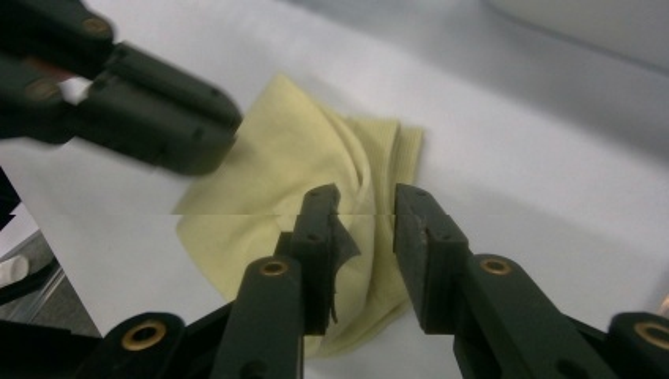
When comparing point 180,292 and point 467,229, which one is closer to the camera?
point 467,229

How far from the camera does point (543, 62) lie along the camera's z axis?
14.2cm

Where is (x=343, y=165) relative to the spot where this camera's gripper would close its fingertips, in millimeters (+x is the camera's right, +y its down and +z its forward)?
(-5, -16, 20)

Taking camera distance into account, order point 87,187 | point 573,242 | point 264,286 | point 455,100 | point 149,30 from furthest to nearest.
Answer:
point 149,30 > point 87,187 > point 455,100 > point 573,242 > point 264,286

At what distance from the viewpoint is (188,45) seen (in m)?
0.231

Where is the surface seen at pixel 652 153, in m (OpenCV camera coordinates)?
(0.110, -0.012, 0.117)

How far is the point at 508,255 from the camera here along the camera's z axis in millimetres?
122

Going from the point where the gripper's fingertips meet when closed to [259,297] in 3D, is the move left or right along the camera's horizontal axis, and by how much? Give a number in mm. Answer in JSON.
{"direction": "left", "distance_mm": 21}

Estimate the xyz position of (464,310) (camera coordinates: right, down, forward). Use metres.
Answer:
(0.025, 0.023, 0.064)

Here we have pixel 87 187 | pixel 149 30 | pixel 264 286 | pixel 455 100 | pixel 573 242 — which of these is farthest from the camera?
pixel 149 30

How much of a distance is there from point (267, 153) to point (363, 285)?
82mm

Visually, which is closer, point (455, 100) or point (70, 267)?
point (455, 100)

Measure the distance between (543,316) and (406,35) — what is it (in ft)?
0.504

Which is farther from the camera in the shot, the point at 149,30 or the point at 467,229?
the point at 149,30

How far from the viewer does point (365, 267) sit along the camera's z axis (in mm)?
110

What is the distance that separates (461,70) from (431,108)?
0.022 m

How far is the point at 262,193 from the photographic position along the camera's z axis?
0.155m

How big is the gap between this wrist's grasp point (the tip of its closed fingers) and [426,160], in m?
0.048

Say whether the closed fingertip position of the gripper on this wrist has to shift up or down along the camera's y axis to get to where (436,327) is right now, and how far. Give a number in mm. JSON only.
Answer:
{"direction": "down", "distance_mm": 22}

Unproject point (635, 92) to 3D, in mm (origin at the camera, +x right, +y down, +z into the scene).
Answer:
(111, -36, 126)

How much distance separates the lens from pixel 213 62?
0.216 meters

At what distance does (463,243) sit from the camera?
0.068 meters

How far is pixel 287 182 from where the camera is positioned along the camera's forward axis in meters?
0.148

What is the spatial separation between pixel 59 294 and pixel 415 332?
4.486 ft

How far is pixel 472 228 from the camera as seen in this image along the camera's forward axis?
0.424ft

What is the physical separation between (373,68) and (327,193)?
102mm

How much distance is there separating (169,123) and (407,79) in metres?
0.111
